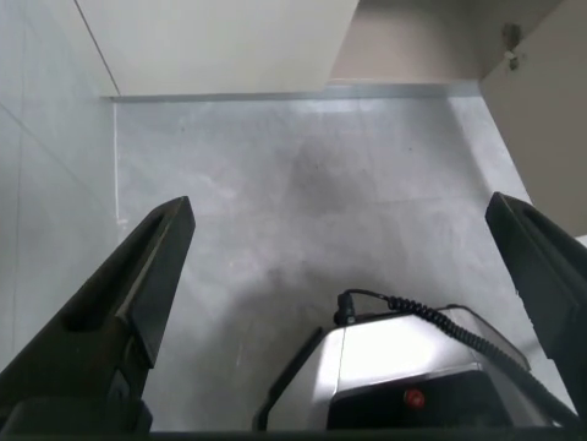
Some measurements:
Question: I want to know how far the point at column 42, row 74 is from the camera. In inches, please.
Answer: 20.1

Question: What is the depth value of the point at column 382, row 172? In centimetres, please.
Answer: 92.5

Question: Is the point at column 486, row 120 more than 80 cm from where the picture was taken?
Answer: Yes

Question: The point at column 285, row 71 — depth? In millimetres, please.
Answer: 753

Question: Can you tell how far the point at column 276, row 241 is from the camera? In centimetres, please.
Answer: 84.2

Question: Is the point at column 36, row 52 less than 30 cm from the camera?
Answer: No

